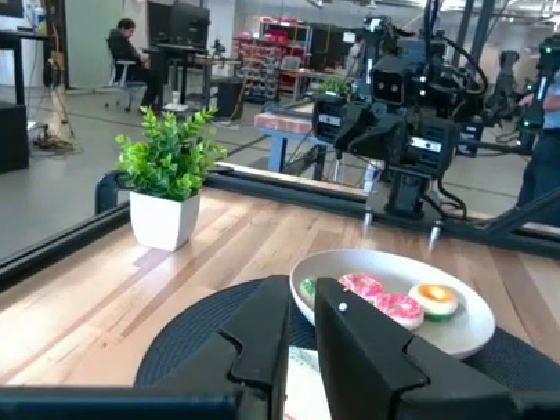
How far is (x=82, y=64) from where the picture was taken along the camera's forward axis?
3.69 m

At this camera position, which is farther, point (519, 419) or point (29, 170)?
point (29, 170)

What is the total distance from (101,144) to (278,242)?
352.2 centimetres

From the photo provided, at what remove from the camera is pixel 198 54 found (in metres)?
3.92

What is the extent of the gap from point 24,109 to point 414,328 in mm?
3129

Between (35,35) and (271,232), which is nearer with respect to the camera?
(271,232)

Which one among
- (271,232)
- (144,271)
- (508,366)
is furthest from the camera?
(271,232)

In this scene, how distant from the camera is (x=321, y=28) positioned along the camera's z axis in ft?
12.30

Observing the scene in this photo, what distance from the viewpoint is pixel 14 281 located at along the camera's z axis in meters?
0.42

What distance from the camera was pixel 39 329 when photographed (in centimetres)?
37.0

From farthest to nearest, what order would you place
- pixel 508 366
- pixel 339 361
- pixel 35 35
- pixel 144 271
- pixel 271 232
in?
pixel 35 35 → pixel 271 232 → pixel 144 271 → pixel 508 366 → pixel 339 361

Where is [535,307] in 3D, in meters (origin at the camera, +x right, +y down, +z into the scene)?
(0.303, 0.116, 0.532)

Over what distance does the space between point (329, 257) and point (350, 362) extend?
43.0 centimetres

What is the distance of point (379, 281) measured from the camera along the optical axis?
1.675ft

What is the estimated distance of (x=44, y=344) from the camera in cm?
35.3

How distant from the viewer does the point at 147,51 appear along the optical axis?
384.1 centimetres

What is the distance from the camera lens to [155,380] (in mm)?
331

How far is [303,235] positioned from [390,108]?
213 mm

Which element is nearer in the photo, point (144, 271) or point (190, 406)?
point (190, 406)

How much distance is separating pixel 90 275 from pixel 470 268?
48.7 centimetres

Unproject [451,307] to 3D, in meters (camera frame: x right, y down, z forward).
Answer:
(0.174, 0.099, 0.455)

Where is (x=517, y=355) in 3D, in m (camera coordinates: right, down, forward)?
(0.229, 0.141, 0.431)

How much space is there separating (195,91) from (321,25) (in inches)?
48.42
